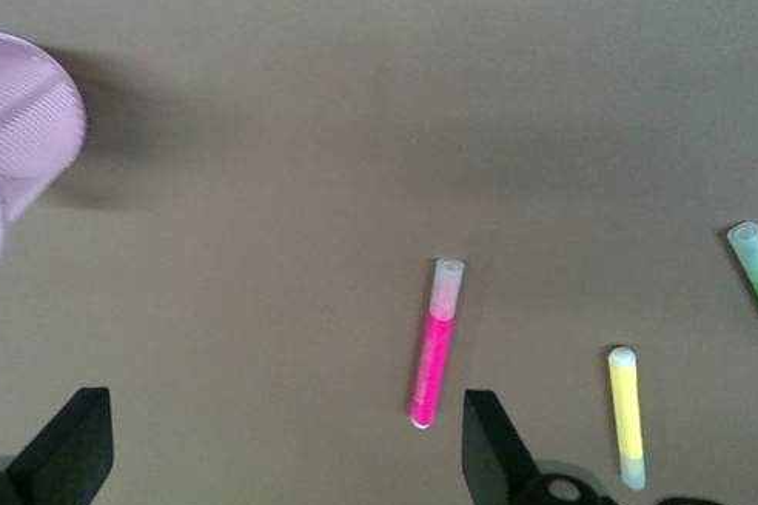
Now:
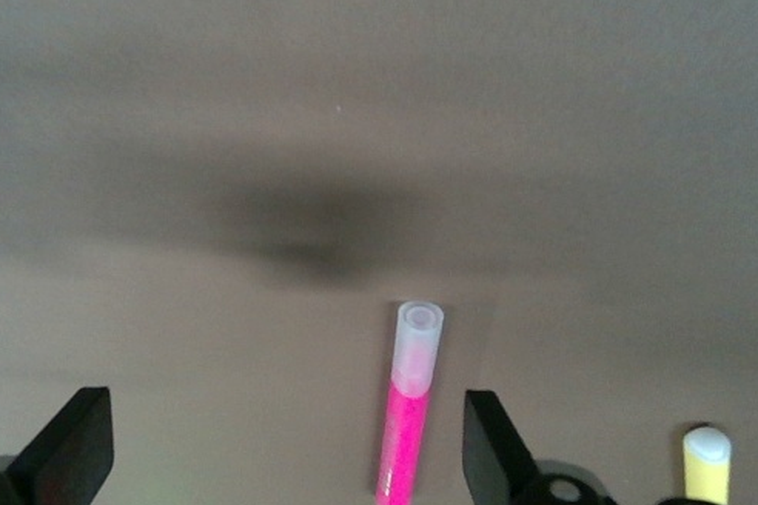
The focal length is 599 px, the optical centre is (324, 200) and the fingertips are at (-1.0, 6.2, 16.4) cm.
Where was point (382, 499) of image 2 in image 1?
[416, 408]
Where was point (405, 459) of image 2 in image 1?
[435, 373]
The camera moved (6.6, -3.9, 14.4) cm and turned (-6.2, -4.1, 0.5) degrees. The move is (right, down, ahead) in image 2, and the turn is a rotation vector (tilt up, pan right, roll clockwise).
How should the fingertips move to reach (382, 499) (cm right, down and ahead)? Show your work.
In image 1: (416, 408)
Lens distortion: small
Corrected for the turn = (416, 408) rotated by (6.2, 4.1, -0.5) degrees = (458, 339)
Shift in y = 339 - 499 = -160 px
Pixels from centre = 339 - 200 = 139 px
Depth = (focal length * move down - pixels from centre * move ahead) / shift = (599 * (-3.9) - 139 * 14.4) / (-160) = (-2336.1 - 2001.6) / (-160) = -4337.7 / (-160) = 27.1 cm
Right of the camera = (x - centre x) * depth / focal length = (382 - 324) * 27.1 / 599 = 2.6 cm
Down from the camera = (y - centre y) * depth / focal length = (499 - 200) * 27.1 / 599 = 13.5 cm
From the fingertips = (right, down, depth) - fingertips = (2.6, 13.5, 27.1) - (-1.0, 6.2, 16.4) = (3.6, 7.3, 10.7) cm
Between the fingers? no
